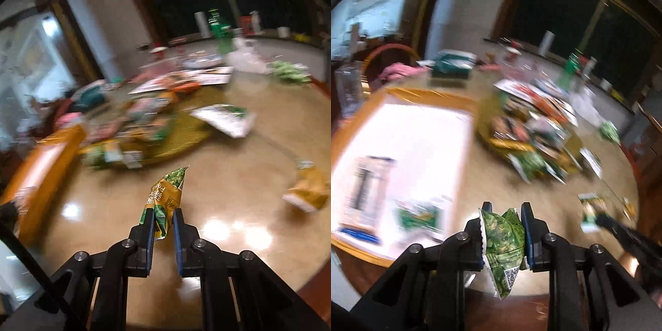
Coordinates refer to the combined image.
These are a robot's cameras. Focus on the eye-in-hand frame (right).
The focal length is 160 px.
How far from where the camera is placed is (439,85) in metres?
0.48

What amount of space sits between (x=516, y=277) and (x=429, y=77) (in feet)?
2.18

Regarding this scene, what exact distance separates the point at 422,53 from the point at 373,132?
1716mm

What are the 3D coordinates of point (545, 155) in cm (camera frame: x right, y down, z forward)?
(9.8, -2.1, 30.6)

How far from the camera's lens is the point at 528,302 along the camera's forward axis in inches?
6.03

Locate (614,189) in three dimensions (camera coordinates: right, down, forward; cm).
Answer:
(35.2, 7.1, 36.6)

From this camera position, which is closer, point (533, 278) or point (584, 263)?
point (584, 263)

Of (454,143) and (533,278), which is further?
(454,143)

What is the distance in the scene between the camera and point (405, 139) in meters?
0.24

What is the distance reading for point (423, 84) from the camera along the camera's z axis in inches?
18.11

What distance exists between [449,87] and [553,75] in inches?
54.29

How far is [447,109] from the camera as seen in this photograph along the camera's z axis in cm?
32.0

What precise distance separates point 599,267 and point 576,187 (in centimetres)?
31.2

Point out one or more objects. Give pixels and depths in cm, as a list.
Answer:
- green pack (503,239): 8.2 cm
- tray (456,102): 31.1 cm

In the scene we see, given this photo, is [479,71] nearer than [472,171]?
No

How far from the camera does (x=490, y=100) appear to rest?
1.419 ft

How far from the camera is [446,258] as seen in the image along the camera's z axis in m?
0.06

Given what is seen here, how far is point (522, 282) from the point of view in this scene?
0.573 feet
